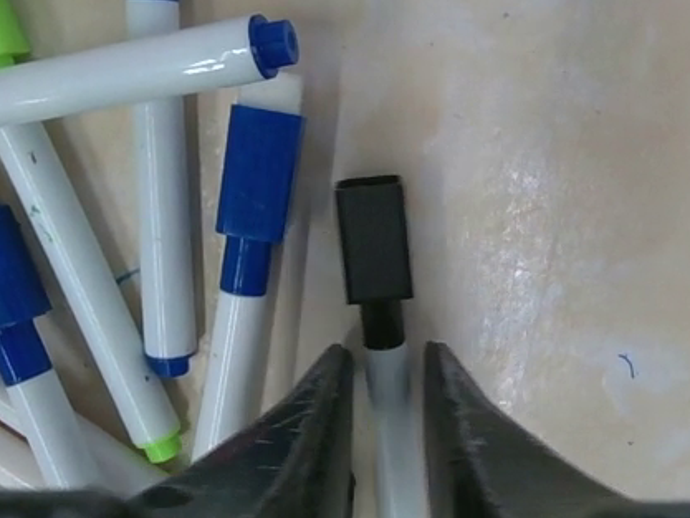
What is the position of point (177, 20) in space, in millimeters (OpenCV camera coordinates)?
(-29, -42, 130)

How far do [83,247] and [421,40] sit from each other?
0.075 meters

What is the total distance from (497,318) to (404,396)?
2.6 centimetres

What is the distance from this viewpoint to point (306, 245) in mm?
147

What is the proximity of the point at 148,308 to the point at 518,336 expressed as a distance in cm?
7.6

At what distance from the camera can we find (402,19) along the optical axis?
13.5cm

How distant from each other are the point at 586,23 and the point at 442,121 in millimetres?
33

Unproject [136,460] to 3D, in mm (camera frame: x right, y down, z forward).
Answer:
(-43, 42, 152)

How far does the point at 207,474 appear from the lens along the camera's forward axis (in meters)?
0.083

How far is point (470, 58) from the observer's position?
137 millimetres

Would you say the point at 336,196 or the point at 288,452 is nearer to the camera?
the point at 288,452

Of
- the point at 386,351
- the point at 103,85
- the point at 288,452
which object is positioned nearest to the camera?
the point at 288,452

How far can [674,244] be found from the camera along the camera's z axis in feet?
0.474

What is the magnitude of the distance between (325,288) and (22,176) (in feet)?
0.197

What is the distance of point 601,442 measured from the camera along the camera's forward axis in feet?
0.512

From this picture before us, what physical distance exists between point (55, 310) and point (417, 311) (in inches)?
2.92

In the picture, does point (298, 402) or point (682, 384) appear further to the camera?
point (682, 384)

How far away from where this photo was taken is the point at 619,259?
0.146 m

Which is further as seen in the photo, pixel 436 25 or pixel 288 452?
pixel 436 25

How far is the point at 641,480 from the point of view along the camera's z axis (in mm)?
158

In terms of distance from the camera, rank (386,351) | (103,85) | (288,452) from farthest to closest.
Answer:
(386,351) → (103,85) → (288,452)

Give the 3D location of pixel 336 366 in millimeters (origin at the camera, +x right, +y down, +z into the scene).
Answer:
(-1, 19, 127)

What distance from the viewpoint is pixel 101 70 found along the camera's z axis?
11.6 centimetres
